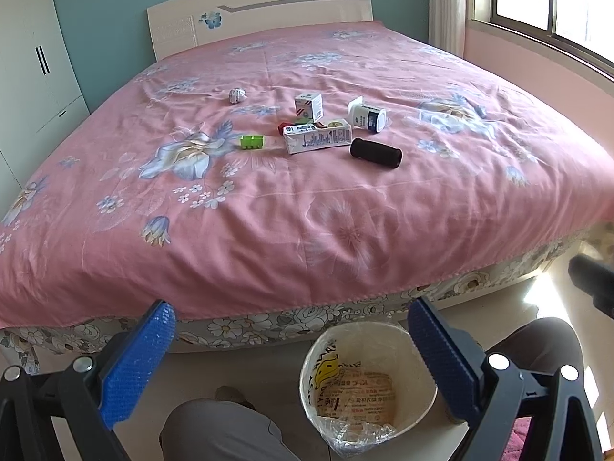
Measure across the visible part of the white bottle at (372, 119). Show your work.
Real size ≈ 7.6 cm
Endpoints: (348, 113), (386, 123)
Size in the image = √((386 - 348)² + (123 - 113)²) = 39 px
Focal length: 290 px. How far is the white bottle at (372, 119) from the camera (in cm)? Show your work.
Depth = focal length × real size / size in the image = 290 × 7.6 / 39 = 56.5 cm
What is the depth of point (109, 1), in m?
1.547
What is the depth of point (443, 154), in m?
0.460
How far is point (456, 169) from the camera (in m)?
0.430
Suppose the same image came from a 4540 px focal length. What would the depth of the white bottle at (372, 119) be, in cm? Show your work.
Depth = focal length × real size / size in the image = 4540 × 7.6 / 39 = 884.7 cm
